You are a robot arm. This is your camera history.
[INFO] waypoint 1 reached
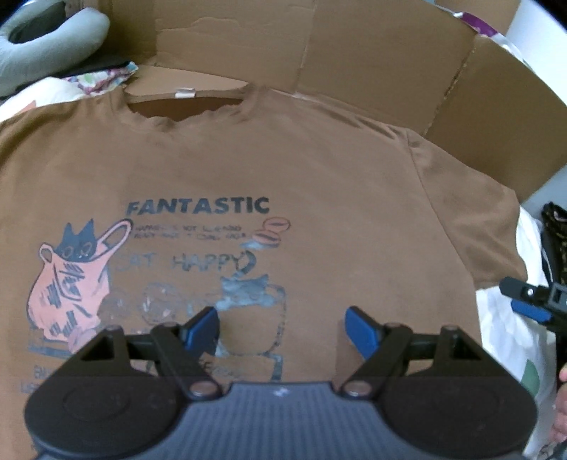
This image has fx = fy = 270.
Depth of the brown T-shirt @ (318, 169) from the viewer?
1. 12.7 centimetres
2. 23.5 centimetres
2
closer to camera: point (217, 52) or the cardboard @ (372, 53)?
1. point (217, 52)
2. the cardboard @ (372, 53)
2
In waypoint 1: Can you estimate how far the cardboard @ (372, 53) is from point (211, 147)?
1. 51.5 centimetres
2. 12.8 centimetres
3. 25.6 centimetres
3
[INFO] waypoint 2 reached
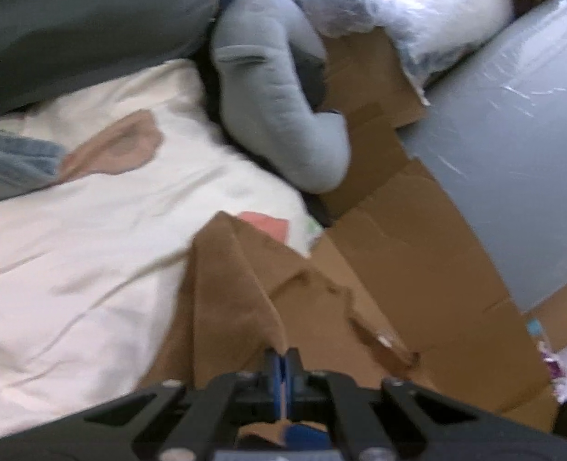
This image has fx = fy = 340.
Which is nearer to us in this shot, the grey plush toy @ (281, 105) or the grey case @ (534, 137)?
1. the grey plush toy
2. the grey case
1
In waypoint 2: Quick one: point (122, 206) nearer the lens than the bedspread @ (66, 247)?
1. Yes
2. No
2
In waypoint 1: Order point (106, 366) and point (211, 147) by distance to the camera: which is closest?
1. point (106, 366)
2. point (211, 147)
1
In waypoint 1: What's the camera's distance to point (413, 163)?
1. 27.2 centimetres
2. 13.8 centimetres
1
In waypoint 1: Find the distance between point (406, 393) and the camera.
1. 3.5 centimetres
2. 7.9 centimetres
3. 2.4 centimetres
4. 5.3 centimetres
4
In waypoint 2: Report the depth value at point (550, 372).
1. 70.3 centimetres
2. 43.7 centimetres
2
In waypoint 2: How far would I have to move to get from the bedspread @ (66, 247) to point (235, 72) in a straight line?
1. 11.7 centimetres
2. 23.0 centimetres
2
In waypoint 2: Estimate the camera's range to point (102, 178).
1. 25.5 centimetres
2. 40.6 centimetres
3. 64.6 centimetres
1
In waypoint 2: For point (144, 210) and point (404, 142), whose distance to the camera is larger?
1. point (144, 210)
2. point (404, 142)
2
